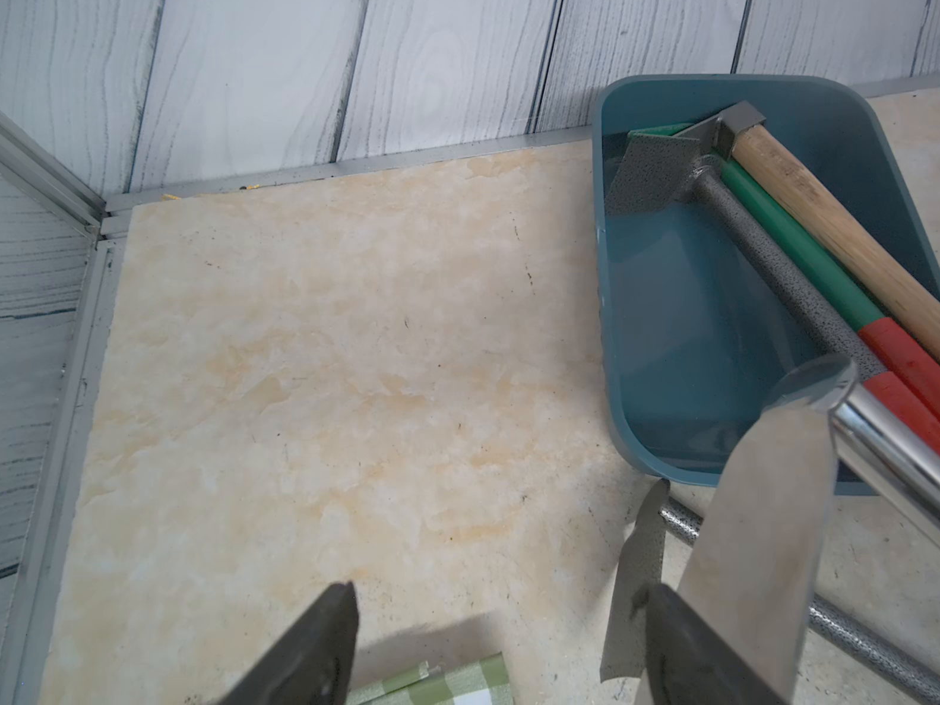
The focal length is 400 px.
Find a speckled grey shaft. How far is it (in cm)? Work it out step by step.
Pixel: (782, 275)
Endpoints: (696, 179), (870, 377)
Size in pixels = sqrt((870 - 696)**2 + (377 - 179)**2) = 264 px
Physical size ~ 19.1 cm
Distance from the camera = focal length * physical size / size in pixels = 400 * 19.1 / 264 = 28.9 cm
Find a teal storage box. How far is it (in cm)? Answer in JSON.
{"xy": [703, 340], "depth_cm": 34.9}
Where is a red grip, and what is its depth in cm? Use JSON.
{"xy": [909, 362], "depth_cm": 24.5}
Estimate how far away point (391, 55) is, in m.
0.379
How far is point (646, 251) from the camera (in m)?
0.381
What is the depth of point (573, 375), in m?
0.344
